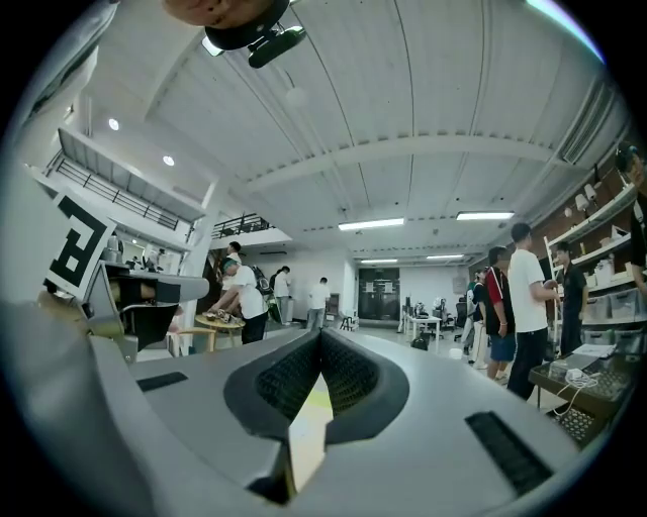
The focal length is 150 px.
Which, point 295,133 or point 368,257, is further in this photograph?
point 368,257

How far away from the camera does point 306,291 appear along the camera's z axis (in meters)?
4.781

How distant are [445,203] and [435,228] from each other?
1061mm

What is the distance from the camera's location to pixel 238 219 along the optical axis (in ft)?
19.578

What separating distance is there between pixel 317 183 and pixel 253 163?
1069mm

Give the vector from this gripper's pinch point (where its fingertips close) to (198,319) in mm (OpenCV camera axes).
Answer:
(-1351, 653, 1191)

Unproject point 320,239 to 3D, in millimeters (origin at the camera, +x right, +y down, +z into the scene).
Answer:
(-100, -456, 4663)

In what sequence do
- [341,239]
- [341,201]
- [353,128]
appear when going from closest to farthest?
[353,128] → [341,201] → [341,239]

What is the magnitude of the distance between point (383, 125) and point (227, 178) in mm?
2319

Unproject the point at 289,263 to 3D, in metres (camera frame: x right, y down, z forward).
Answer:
(-1.219, 0.300, 5.275)

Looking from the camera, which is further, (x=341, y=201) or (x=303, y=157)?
(x=341, y=201)

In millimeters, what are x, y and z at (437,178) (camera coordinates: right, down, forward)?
(1745, -1181, 1888)

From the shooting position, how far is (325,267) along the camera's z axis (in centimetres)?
484.3

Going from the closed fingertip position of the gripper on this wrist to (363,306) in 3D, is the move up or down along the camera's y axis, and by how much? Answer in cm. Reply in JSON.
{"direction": "down", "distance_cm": 190.5}

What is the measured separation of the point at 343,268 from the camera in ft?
15.269

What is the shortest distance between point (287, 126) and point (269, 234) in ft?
11.657

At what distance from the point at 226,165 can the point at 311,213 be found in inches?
74.89

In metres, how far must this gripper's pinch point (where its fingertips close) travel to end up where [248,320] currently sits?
1.865

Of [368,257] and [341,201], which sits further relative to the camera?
[368,257]

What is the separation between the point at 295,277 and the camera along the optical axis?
5.049 meters

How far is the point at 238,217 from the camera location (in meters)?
6.030

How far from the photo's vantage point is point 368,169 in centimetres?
199.1

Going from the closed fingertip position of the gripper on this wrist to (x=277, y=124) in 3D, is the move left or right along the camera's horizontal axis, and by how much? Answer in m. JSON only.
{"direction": "left", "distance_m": 0.539}

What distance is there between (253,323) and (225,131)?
95.57 inches

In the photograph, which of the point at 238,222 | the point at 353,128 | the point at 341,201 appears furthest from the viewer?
the point at 238,222

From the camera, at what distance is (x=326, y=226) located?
3828 mm

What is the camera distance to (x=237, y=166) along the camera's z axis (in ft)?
6.617
